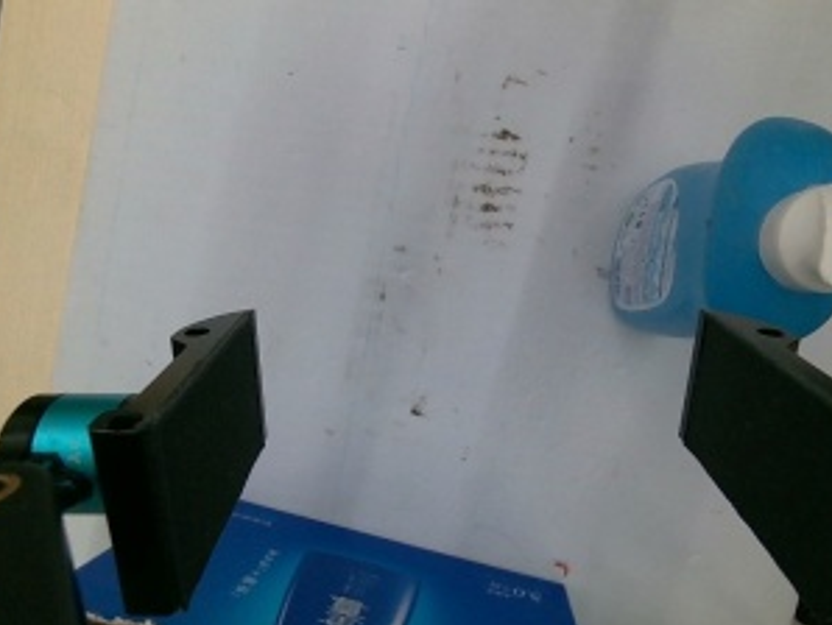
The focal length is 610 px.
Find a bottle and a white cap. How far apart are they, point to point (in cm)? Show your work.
Bottle: at (749, 241), depth ≈ 20.2 cm
White cap: at (822, 227), depth ≈ 17.5 cm
Gap in the image plane ≈ 0.7 cm
Depth gap = 20.2 − 17.5 = 2.7 cm
Distance = √(gap in the image plane² + depth gap²) = √(0.7² + 2.7²) = 2.8 cm
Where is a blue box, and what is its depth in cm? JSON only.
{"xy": [319, 595], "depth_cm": 30.6}
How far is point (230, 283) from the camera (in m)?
0.394
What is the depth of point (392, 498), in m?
0.392
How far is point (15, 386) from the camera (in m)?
0.421
